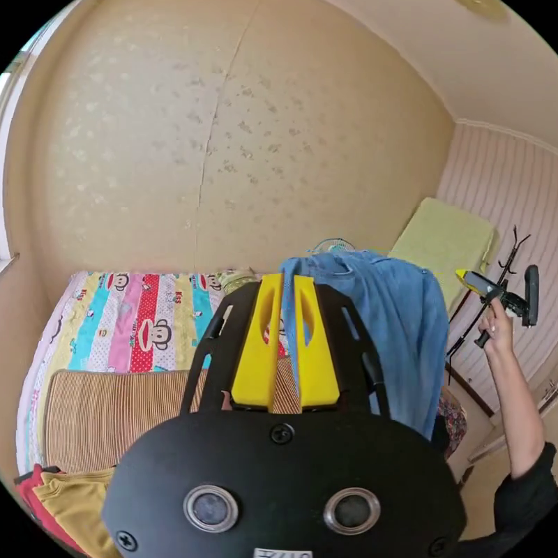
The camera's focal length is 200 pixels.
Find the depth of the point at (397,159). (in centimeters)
About 143.4 cm from the camera.
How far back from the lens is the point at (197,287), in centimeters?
139.4 cm from the camera.
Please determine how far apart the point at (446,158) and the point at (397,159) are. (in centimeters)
Close to 101.4 cm.
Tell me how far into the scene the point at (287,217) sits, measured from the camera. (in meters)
Approximately 1.472 m.
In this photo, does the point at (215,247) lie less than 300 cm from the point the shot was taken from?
yes
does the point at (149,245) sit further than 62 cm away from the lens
yes
